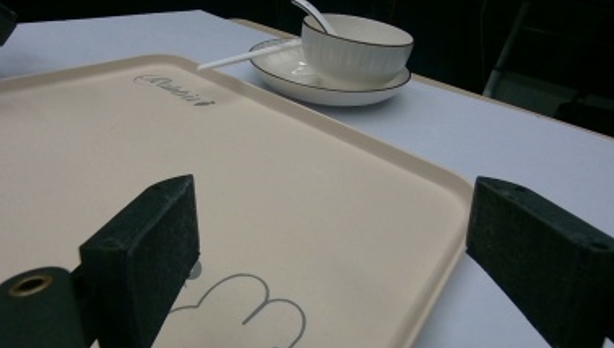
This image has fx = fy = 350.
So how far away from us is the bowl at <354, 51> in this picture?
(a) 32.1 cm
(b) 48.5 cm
a
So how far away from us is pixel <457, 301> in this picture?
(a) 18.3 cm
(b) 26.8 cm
a
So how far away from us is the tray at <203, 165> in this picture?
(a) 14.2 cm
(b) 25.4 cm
b
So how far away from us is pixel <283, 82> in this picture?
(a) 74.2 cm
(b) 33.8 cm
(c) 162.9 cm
b
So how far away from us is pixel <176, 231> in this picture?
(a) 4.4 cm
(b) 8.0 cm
b
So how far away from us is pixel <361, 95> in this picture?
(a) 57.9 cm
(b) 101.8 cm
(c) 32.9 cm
c
